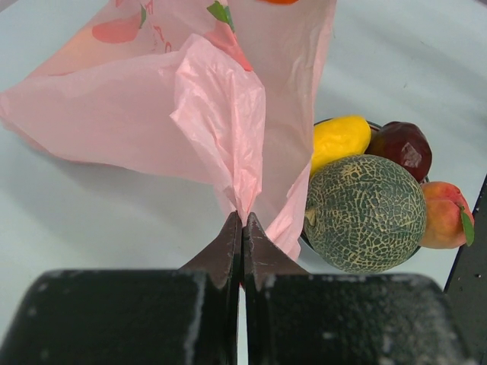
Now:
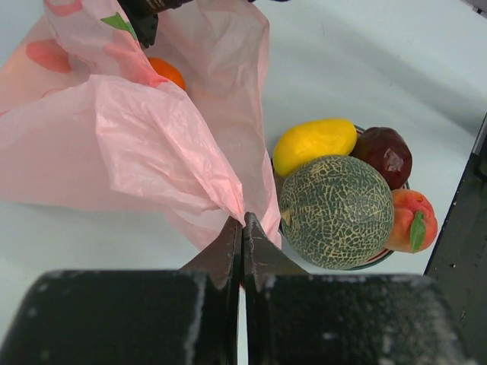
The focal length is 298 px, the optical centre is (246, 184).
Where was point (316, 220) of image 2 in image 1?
[343, 226]
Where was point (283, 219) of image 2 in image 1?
[307, 218]
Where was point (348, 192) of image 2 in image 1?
[380, 199]
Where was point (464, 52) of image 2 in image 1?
out of view
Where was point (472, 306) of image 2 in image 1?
out of view
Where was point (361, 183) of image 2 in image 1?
[395, 191]
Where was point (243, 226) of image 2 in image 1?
on the gripper
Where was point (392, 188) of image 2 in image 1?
hidden
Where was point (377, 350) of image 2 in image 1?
on the gripper
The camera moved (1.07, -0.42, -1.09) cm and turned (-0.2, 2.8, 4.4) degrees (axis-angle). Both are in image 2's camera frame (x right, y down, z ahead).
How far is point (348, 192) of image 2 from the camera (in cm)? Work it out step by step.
Match in image 1: (380, 199)
Lens distortion: small
Without the rotation = (380, 199) rotated by (0.2, -2.8, -4.4) degrees = (364, 188)
Disparity in x = 364 - 348 = 16 px
Pixels from centre = 364 - 246 = 118 px
Depth = (focal length * move right - pixels from centre * move ahead) / disparity = (298 * 1.07 - 118 * (-1.09)) / 16 = (318.86 - (-128.62)) / 16 = 447.48 / 16 = 28.0 cm
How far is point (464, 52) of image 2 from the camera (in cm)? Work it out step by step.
Match in image 1: out of view, so can't triangulate
Depth: about 53.0 cm
